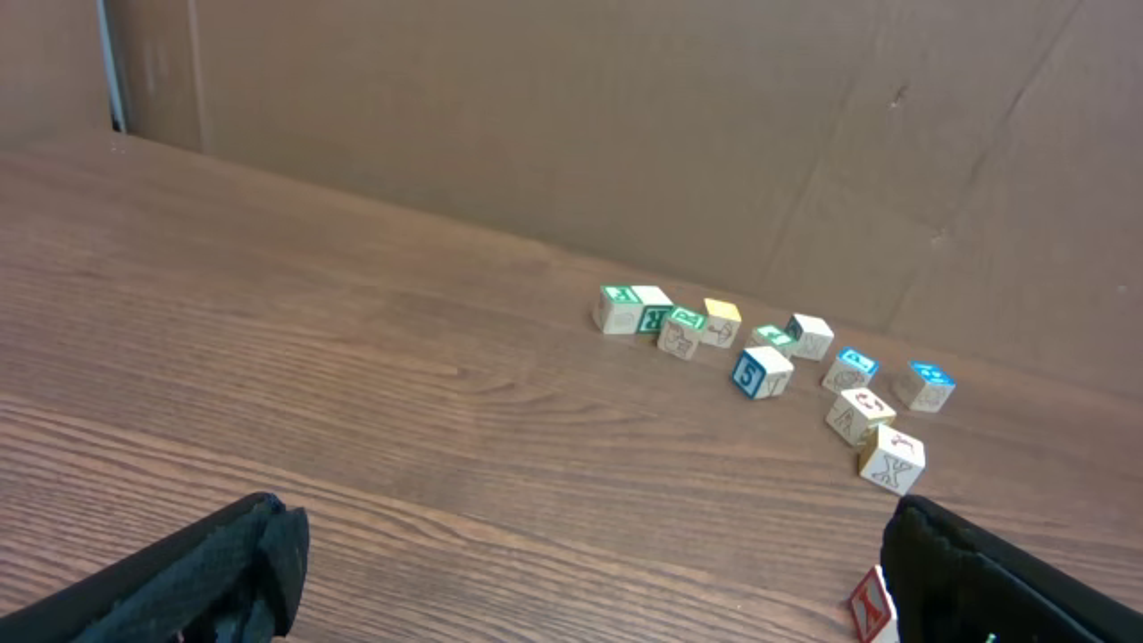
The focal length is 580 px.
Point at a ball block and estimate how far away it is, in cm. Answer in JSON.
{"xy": [922, 386], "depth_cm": 48.9}
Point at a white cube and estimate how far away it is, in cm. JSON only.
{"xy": [890, 461], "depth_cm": 38.8}
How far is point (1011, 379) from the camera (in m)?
0.603
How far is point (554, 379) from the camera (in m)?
0.419
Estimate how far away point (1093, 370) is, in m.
0.623
